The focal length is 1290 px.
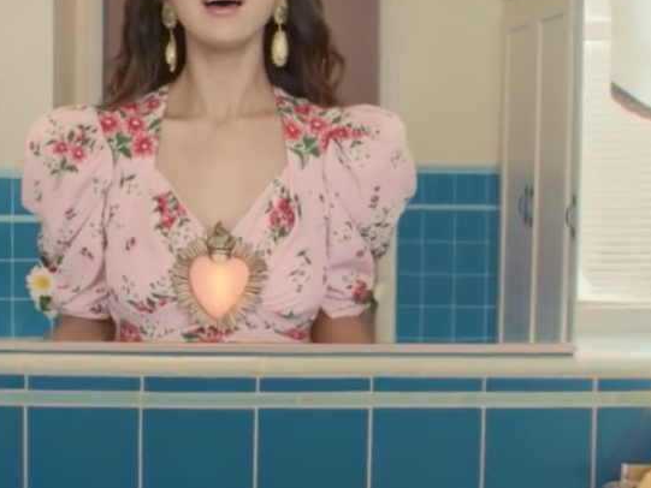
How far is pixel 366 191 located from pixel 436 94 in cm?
10

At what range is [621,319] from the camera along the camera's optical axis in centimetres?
122

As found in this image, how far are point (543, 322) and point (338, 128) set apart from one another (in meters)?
0.25

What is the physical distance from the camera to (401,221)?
3.80ft

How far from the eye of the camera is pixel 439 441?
1.16 meters

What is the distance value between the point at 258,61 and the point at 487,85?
202 millimetres

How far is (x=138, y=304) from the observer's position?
1141 mm

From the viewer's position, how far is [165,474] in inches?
44.8

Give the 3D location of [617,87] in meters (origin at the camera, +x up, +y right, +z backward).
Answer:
(0.14, 0.26, -1.19)

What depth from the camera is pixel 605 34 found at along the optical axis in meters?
1.17

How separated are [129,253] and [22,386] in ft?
0.50

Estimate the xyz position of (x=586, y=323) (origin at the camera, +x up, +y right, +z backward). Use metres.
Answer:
(-0.07, 0.24, -1.20)

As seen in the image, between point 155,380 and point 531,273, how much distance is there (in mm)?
346

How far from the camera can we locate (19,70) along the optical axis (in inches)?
44.0

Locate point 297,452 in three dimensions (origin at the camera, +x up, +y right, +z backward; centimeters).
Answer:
(-18, -3, -114)

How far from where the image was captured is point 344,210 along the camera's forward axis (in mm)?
1151

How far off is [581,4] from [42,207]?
0.51m

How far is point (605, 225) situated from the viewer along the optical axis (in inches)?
47.8
